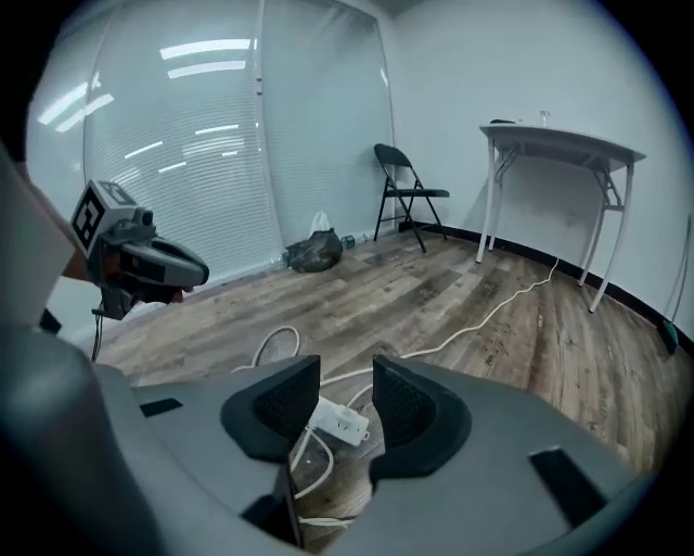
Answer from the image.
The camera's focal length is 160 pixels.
more distant: point <205, 180> or point <397, 243>: Point <397, 243>
point <423, 242> rearward offset from point <311, 206>: 18.2 cm
spatial distance point <465, 291> to point <471, 179>: 107.3 cm
closest to lens, point <471, 179> or point <249, 306>: Point <249, 306>
